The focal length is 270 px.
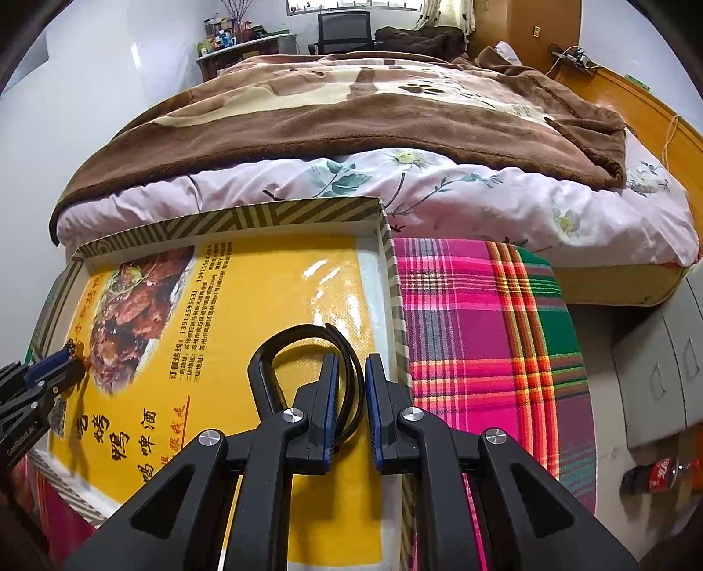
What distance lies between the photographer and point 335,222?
184 millimetres

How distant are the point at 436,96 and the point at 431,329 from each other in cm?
71.7

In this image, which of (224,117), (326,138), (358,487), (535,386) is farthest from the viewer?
(224,117)

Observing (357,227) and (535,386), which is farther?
(357,227)

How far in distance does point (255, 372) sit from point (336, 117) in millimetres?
512

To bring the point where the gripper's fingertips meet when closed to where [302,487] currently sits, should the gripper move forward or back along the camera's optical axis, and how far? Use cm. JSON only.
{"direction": "back", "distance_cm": 2.1}

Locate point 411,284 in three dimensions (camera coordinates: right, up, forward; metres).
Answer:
(0.040, 0.006, 0.173)

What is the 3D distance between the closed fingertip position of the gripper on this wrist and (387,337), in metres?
0.031

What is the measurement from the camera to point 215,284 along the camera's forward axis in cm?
17.7

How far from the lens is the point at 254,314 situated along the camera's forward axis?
0.163m

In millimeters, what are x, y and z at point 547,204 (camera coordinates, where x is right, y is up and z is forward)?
(305, 139, 318)

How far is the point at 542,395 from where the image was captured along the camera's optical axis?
0.409 ft

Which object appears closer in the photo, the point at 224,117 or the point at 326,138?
the point at 326,138

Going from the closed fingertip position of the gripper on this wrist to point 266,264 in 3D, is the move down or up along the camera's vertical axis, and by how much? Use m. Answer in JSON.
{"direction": "up", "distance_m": 0.058}

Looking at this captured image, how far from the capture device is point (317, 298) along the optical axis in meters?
0.167

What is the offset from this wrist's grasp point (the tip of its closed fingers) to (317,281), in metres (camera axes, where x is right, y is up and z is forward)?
(-0.022, 0.045, 0.045)

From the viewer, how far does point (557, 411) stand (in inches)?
4.63

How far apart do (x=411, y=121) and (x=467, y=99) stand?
0.338 metres

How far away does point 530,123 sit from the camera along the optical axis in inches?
20.20

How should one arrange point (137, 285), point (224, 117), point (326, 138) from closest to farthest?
point (137, 285)
point (326, 138)
point (224, 117)

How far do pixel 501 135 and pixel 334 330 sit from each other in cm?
58.0

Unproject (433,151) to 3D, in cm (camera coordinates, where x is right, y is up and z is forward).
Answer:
(13.3, 22.7, 37.2)

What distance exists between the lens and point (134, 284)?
18.4 centimetres

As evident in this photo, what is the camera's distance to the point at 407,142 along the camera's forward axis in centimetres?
37.4

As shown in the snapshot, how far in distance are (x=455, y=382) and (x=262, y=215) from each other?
0.546 feet

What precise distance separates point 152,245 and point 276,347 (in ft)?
0.549
